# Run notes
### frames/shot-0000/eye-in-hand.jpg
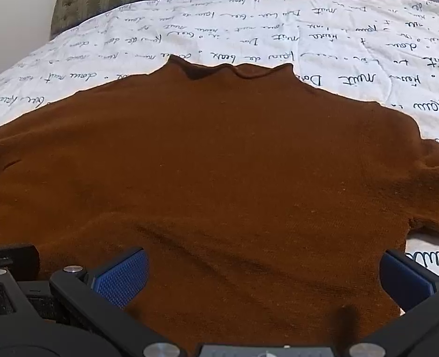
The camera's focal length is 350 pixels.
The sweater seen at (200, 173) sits 267 millimeters from the camera.
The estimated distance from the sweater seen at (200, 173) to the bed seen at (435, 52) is 394 millimeters.
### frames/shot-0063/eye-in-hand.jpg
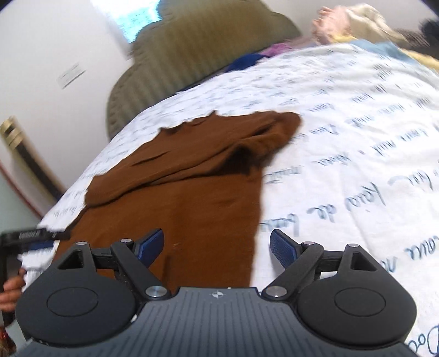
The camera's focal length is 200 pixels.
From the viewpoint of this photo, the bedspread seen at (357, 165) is 173 millimeters away.
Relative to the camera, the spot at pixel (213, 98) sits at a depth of 568 millimeters.
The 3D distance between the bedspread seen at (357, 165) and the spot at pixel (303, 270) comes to 162 millimeters.
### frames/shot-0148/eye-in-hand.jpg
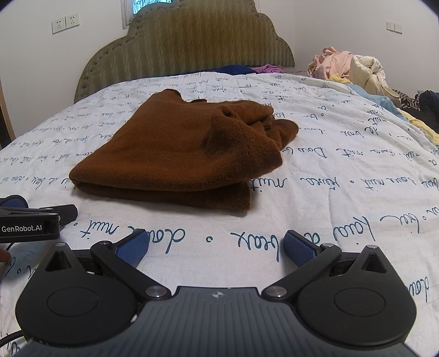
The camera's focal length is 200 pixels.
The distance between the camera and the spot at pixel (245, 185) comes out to 151 millimeters.
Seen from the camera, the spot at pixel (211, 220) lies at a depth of 152 millimeters.
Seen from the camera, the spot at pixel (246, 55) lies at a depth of 1460 millimeters.
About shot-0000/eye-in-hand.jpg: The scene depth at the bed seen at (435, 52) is 409 millimeters.
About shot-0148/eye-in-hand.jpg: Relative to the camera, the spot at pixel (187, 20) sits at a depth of 1029 millimeters.
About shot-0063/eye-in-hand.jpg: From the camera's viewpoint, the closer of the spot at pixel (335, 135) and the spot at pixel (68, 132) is the spot at pixel (335, 135).
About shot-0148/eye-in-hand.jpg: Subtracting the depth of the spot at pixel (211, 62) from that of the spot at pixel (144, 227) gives -1165 millimeters.
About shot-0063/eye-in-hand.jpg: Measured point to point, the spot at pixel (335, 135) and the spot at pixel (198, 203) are 192 millimeters apart.
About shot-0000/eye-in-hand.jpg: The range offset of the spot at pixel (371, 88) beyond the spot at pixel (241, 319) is 181 millimeters.
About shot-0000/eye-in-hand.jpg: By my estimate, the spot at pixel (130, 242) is 219 millimeters from the camera.
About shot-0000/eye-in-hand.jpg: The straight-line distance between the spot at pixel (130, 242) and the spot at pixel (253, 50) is 349 millimeters.
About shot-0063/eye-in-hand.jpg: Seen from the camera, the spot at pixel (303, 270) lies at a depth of 68 millimeters.
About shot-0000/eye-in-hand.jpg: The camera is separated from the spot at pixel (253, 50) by 469 millimeters.
